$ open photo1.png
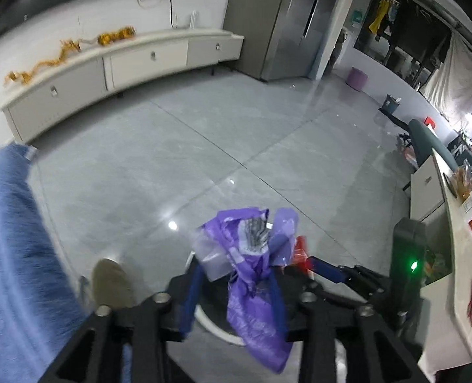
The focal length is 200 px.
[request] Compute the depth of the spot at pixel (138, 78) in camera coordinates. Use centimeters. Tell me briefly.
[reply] Approximately 102.4 centimeters.
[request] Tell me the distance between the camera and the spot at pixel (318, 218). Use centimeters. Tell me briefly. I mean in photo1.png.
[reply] It's 79.0 centimeters away.
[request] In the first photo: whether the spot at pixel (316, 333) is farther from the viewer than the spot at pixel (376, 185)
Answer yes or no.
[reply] no
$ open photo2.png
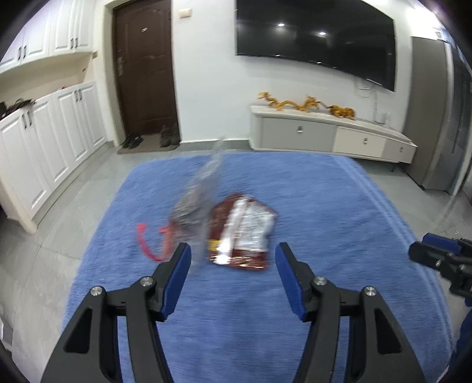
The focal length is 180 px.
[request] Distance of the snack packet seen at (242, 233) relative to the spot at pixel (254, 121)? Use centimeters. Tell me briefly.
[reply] roughly 110.4 centimeters
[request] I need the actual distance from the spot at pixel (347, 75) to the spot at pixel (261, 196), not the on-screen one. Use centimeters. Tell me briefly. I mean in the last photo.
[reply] Roughly 161.2 centimeters.
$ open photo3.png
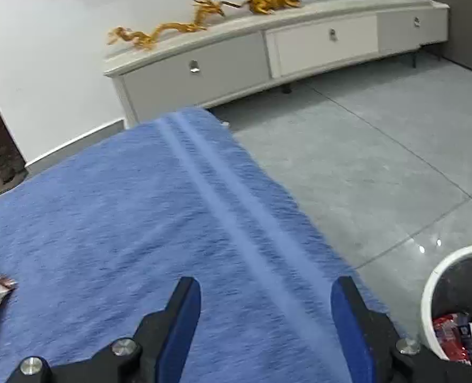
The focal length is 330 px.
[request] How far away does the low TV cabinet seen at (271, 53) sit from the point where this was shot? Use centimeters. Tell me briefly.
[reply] Roughly 127.9 centimeters from the viewpoint.
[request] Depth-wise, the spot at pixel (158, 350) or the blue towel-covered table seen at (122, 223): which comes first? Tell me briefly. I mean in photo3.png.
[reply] The spot at pixel (158, 350) sits closer.
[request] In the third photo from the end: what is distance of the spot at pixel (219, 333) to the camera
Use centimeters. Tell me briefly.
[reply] 26.5 centimeters or so.
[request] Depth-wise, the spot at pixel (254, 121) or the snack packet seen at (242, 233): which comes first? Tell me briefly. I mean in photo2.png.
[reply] I'd say the snack packet seen at (242, 233).
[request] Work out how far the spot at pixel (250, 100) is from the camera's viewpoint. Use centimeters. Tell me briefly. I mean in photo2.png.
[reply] I'd estimate 128.9 centimeters.
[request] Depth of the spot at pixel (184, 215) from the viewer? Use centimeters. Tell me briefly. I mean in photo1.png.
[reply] Estimated at 68.5 centimeters.
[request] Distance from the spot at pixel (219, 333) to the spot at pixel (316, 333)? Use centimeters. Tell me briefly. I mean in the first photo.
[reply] My estimate is 27.6 centimeters.
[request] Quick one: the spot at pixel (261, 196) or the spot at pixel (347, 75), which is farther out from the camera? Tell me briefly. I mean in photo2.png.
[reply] That's the spot at pixel (347, 75).
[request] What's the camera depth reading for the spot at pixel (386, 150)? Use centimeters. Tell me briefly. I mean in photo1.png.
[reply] Depth: 145.1 centimeters.
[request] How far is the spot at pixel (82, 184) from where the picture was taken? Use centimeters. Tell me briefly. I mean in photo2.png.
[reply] The depth is 126.2 centimeters.
